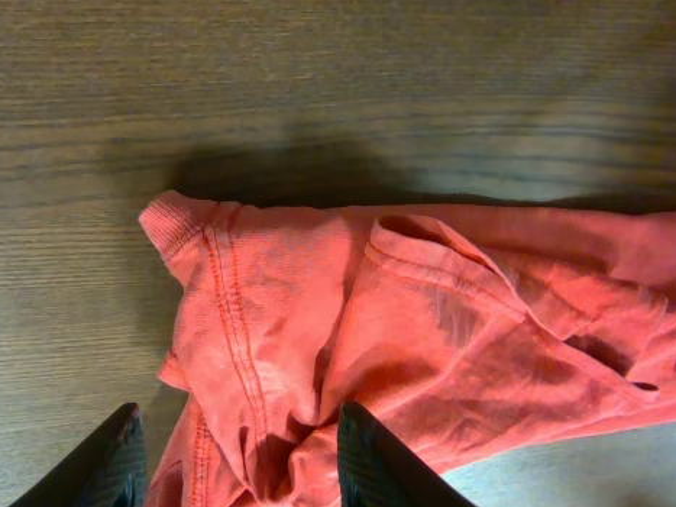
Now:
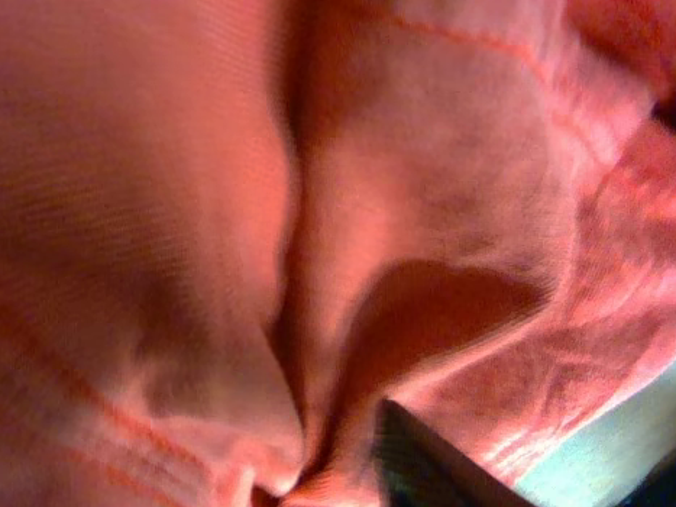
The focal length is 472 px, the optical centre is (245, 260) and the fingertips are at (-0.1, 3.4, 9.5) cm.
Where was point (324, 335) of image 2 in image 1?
[343, 364]
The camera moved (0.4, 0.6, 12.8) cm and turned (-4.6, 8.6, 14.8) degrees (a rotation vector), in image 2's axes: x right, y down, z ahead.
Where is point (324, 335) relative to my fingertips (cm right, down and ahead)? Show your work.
Same point in image 1: (343, 364)
Lens distortion: small
Without the rotation = (343, 364) rotated by (4.6, -8.6, -14.8) degrees = (288, 305)
Parallax in x = 288 - 324 = -36 px
Pixels from centre = 288 - 245 = 43 px
Depth = (focal length * move right - pixels from centre * move ahead) / parallax = (472 * 0.4 - 43 * 12.8) / (-36) = (188.8 - 550.4) / (-36) = -361.6 / (-36) = 10.0 cm
Right of the camera = (x - centre x) * depth / focal length = (324 - 245) * 10.0 / 472 = 1.7 cm
Down from the camera = (y - centre y) * depth / focal length = (335 - 260) * 10.0 / 472 = 1.6 cm
Offset = (right, down, depth) - fingertips = (1.7, 1.6, 10.0) - (-0.1, 3.4, 9.5) = (1.8, -1.8, 0.5) cm
Between the fingers? maybe
